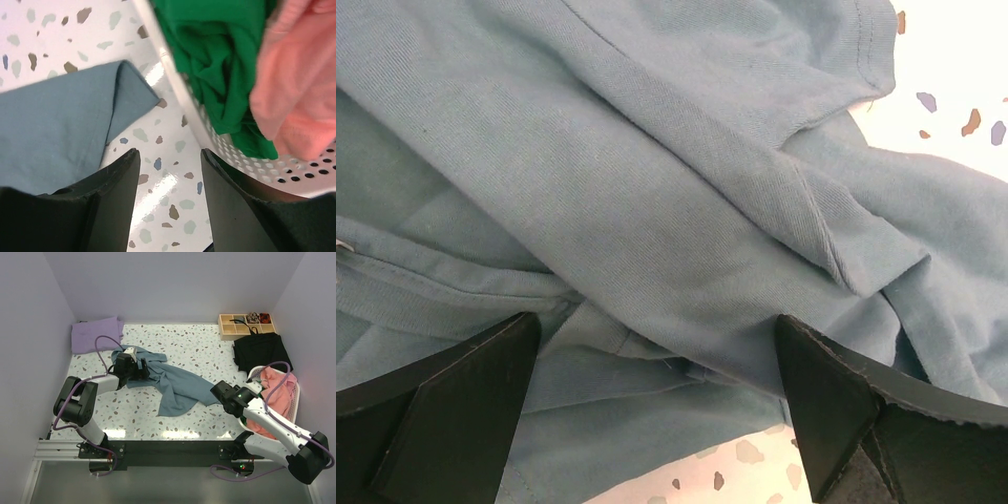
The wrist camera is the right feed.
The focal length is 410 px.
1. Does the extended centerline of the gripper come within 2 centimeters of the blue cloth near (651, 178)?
no
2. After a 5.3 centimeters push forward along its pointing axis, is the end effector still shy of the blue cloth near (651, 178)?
no
